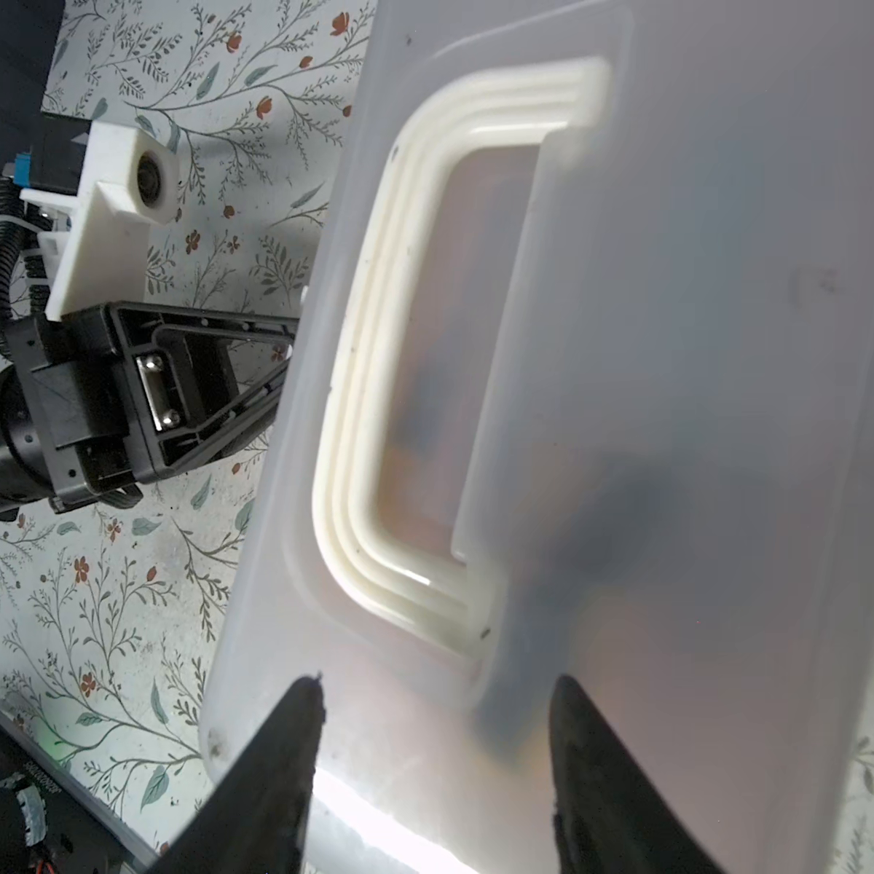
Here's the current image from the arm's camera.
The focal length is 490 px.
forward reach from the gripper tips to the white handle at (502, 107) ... 71 mm
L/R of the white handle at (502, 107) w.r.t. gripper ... right
